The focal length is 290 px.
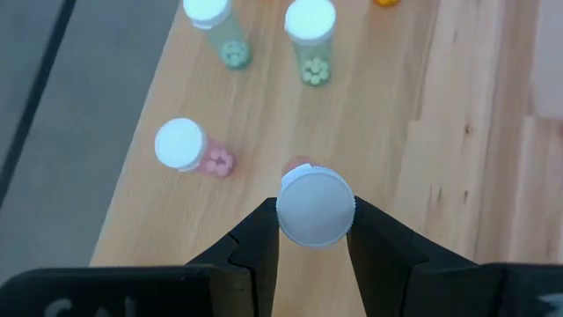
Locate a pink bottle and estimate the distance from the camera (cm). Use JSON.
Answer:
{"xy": [314, 207], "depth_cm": 9.1}

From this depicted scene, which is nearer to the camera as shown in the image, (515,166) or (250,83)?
(250,83)

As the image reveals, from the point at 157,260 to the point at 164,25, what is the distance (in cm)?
149.1

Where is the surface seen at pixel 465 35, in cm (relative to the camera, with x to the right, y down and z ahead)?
(22.1, -15.3, 34.3)

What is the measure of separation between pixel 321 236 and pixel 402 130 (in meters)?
0.128

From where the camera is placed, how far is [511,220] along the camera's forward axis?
0.301 metres

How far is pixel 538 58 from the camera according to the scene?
32.6 cm

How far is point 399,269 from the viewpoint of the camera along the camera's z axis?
0.063 m

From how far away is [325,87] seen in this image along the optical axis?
0.666 feet

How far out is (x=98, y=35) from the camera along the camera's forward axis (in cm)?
143.9

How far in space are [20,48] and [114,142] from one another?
0.820 m

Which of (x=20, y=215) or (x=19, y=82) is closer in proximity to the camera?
(x=20, y=215)

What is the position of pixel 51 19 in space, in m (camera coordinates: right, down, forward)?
(-1.246, -0.756, 1.509)

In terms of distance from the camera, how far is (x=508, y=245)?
0.297 meters

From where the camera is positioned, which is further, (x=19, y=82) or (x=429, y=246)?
(x=19, y=82)

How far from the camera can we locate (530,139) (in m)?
0.312

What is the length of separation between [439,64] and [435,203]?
6.59 inches

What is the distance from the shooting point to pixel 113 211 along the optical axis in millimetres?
209
